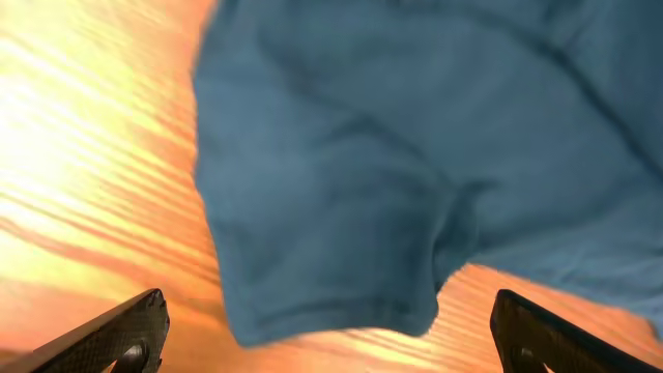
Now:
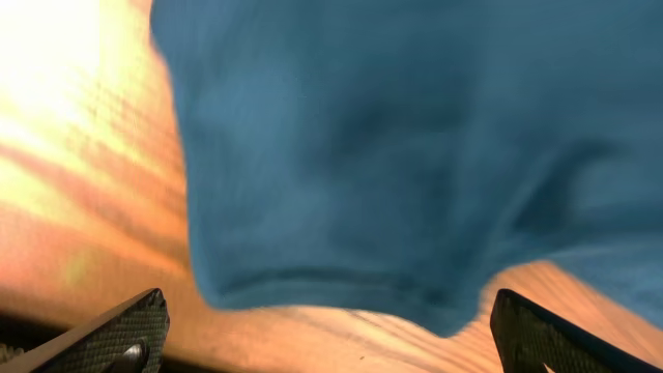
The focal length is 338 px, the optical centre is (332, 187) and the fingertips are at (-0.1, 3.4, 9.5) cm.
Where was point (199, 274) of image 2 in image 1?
[232, 324]
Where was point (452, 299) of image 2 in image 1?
[414, 306]
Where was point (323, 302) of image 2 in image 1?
[324, 328]
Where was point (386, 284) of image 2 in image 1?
[368, 306]
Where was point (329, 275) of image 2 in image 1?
[325, 306]
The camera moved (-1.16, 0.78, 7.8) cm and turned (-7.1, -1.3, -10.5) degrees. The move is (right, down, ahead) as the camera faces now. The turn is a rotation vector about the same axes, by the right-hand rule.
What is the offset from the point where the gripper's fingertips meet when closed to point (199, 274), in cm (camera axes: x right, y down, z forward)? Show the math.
In image 1: (232, 324)
Lens distortion: small
Without the rotation = (232, 324) rotated by (7.1, 1.3, 10.5) degrees = (225, 258)
Shift in x = 225 - 199 = 26 px
Pixels from centre = 225 - 332 = -107 px
Depth = (focal length × move right - pixels from centre × move ahead) / shift = (338 × (-1.16) - (-107) × 7.8) / 26 = (-392.08 - (-834.6)) / 26 = 442.52 / 26 = 17.0 cm
Right of the camera = (x - centre x) × depth / focal length = (199 - 332) × 17.0 / 338 = -6.7 cm
Down from the camera = (y - centre y) × depth / focal length = (274 - 187) × 17.0 / 338 = 4.4 cm
Offset = (right, down, depth) - fingertips = (-6.7, 4.4, 17.0) - (-0.1, 3.4, 9.5) = (-6.6, 1.0, 7.5) cm
Is that point where the fingertips would close? no
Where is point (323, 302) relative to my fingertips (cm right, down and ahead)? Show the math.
In image 1: (324, 328)
Lens distortion: small
Without the rotation = (324, 328) rotated by (7.1, 1.3, 10.5) degrees = (311, 278)
Shift in y = 278 - 302 = -24 px
Pixels from centre = 278 - 187 = 91 px
Depth = (focal length × move down - pixels from centre × move ahead) / shift = (338 × 0.78 - 91 × 7.8) / (-24) = (263.64 - 709.8) / (-24) = -446.16 / (-24) = 18.6 cm
Right of the camera = (x - centre x) × depth / focal length = (323 - 332) × 18.6 / 338 = -0.5 cm
Down from the camera = (y - centre y) × depth / focal length = (302 - 187) × 18.6 / 338 = 6.3 cm
Offset = (right, down, depth) - fingertips = (-0.5, 6.3, 18.6) - (-0.1, 3.4, 9.5) = (-0.4, 2.9, 9.1) cm
Is that point where the fingertips would close? no
